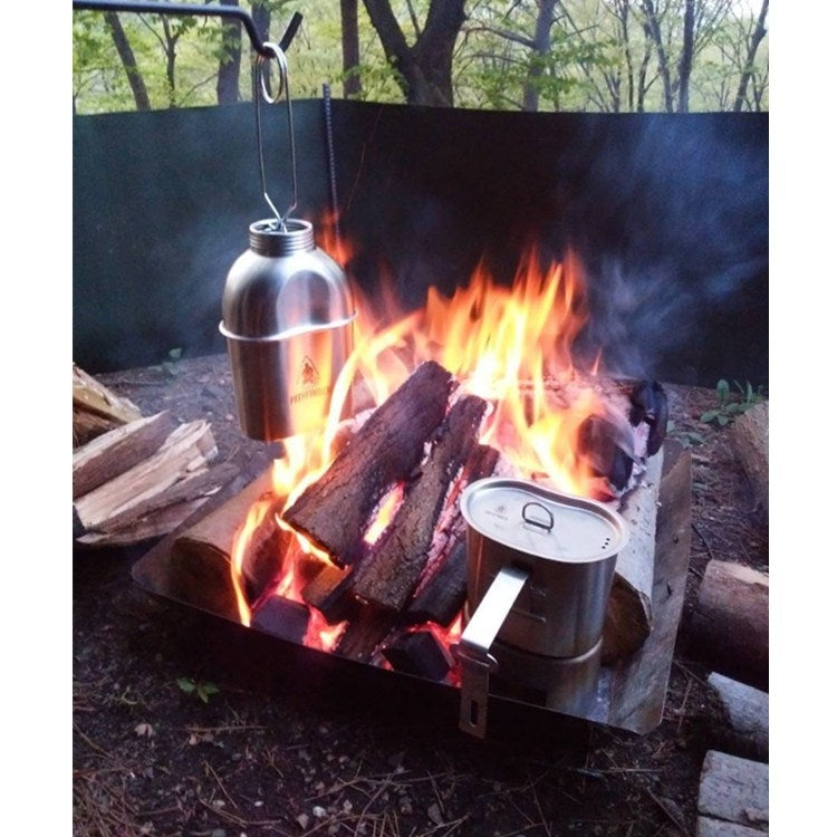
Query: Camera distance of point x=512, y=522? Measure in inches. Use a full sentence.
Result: Seen from the camera, point x=512, y=522 lies at a depth of 35.1 inches.
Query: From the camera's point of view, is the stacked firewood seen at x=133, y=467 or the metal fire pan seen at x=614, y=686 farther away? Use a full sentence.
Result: Of the metal fire pan seen at x=614, y=686 and the stacked firewood seen at x=133, y=467, the one farther from the camera is the stacked firewood.
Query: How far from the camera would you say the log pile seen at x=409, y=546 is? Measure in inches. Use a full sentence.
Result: As far as I can tell, the log pile seen at x=409, y=546 is 40.6 inches from the camera.
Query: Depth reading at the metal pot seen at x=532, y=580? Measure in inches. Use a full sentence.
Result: The camera sees the metal pot seen at x=532, y=580 at a depth of 34.3 inches.
